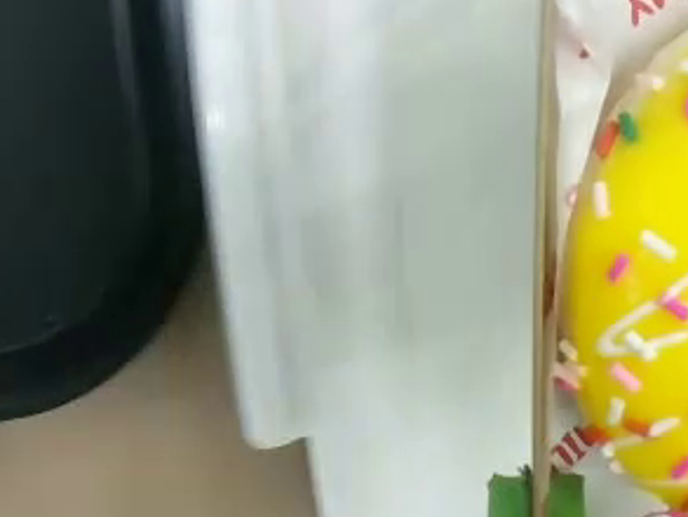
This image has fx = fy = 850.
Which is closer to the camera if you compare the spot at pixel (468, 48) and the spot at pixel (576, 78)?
the spot at pixel (576, 78)
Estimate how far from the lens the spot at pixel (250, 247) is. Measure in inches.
about 7.4 inches
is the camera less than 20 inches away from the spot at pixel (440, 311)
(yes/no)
yes
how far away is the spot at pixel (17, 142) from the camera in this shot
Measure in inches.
about 7.5 inches
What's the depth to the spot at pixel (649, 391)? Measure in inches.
about 4.4 inches
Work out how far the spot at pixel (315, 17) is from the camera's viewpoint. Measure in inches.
about 7.3 inches
